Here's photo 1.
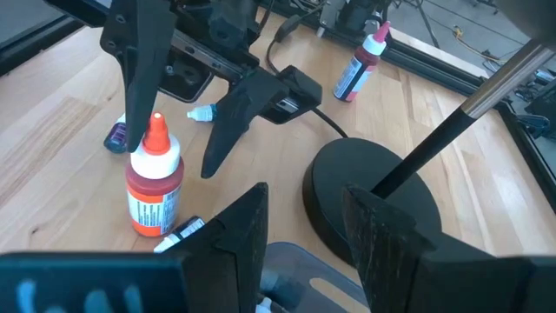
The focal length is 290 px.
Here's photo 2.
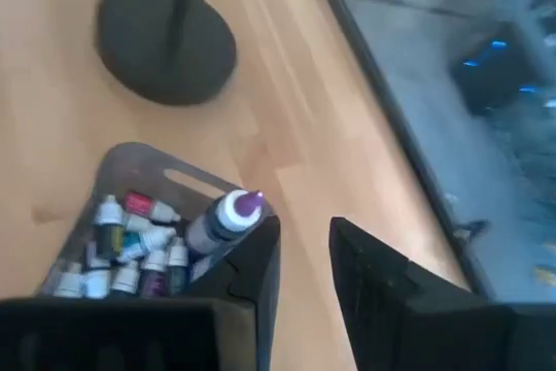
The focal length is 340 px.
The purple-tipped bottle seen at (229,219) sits 12.9 cm from the gripper's fingertips.
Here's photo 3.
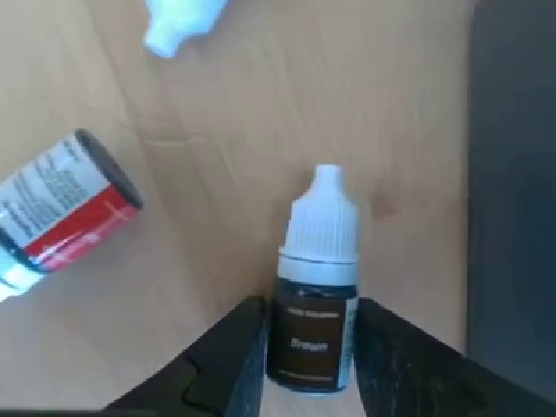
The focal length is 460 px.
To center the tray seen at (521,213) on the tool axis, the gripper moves 5.5 cm to the right and 2.3 cm up.
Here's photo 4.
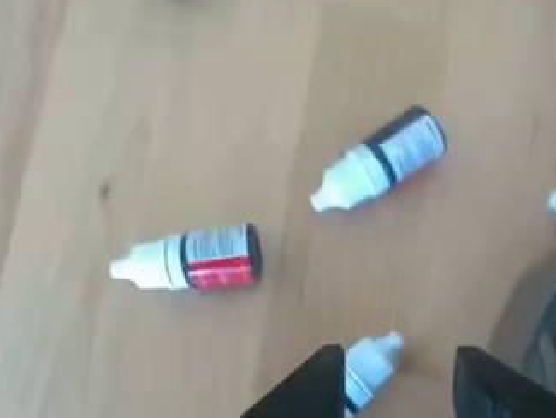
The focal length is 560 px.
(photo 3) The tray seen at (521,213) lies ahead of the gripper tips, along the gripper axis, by 1.6 cm.
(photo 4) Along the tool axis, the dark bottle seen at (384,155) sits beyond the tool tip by 8.7 cm.
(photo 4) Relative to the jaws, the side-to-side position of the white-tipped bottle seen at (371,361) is 0.3 cm to the left.
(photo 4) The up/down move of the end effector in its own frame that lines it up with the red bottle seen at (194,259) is 0.2 cm up.
